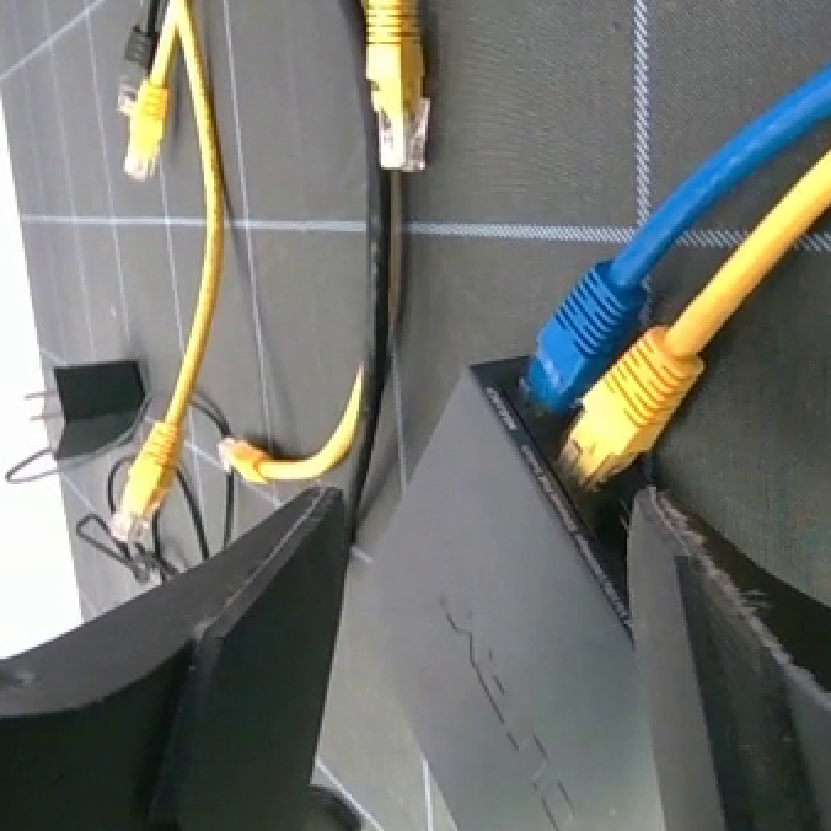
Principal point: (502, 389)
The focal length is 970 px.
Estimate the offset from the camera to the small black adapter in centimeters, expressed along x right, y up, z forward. (-21.7, -0.7, 51.3)
